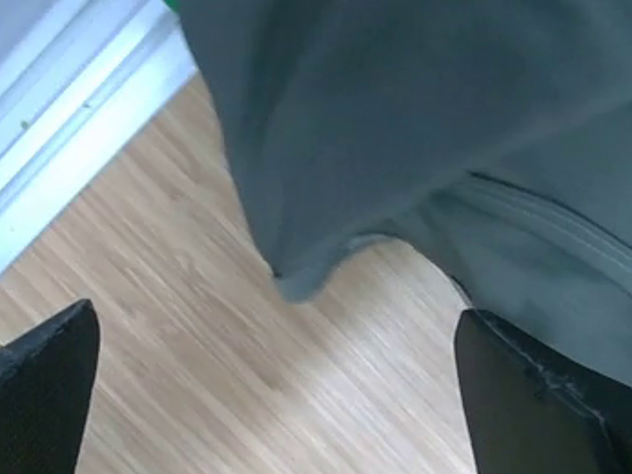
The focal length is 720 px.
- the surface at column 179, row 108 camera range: 30 centimeters.
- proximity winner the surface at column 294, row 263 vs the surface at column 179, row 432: The surface at column 294, row 263.
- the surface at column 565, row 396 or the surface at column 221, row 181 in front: The surface at column 565, row 396.
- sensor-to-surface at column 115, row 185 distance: 31 centimeters.
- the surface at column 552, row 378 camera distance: 10 centimeters.
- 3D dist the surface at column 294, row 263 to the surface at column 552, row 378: 13 centimeters.
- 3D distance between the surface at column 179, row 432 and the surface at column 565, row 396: 26 centimeters.
